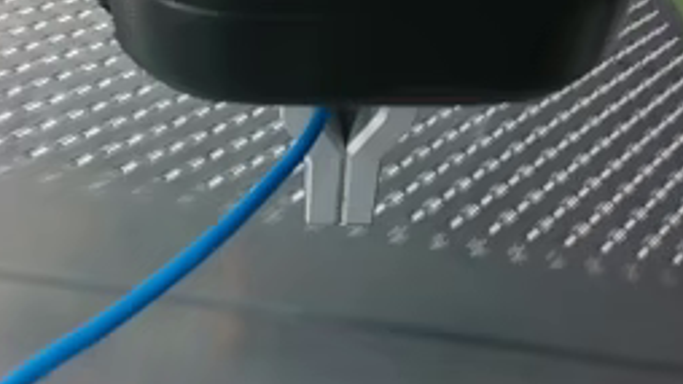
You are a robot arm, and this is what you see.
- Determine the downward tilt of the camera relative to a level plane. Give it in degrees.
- 39°
